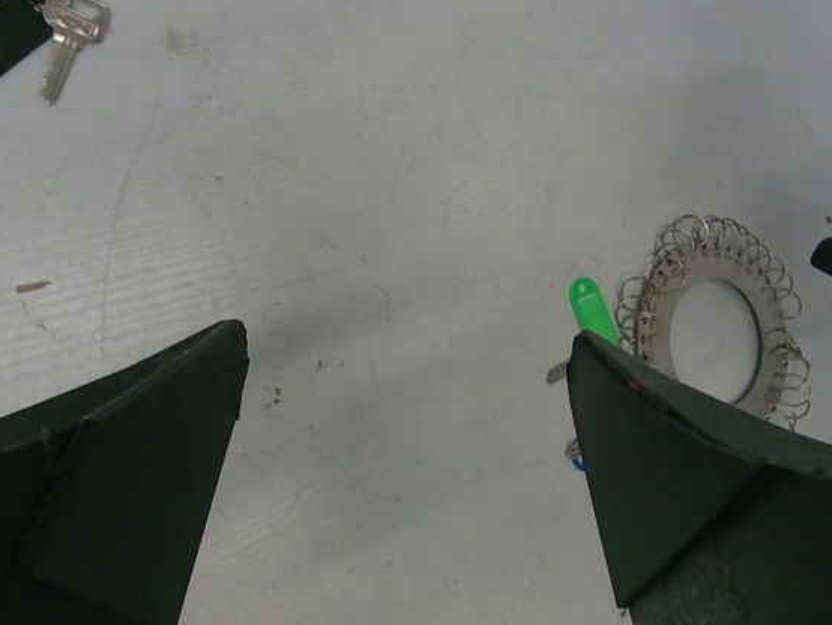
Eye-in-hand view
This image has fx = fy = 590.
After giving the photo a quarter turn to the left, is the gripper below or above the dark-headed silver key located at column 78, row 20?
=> above
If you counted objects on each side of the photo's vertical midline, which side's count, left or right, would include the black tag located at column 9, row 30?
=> left
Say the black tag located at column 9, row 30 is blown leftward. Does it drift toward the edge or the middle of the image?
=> the edge
